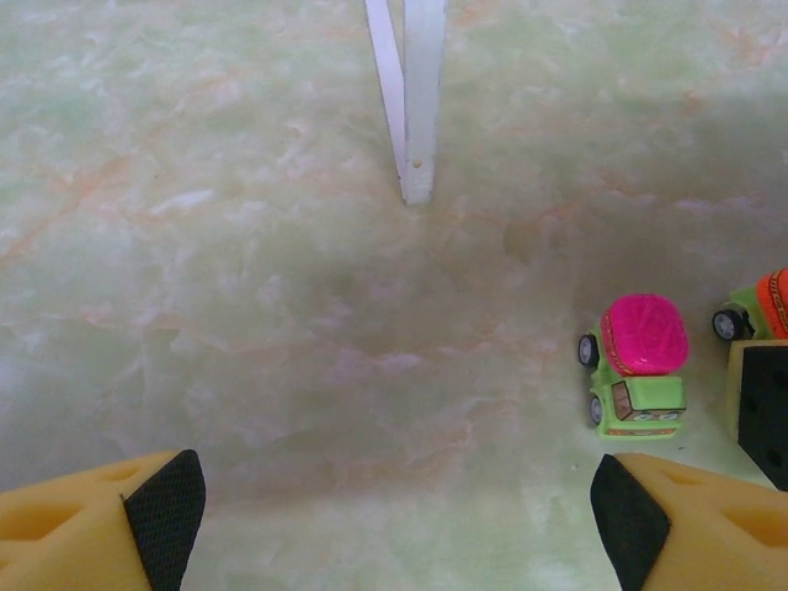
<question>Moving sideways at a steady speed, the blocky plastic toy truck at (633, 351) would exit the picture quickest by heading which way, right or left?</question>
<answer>right</answer>
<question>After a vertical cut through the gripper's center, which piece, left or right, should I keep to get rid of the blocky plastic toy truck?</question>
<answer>left</answer>
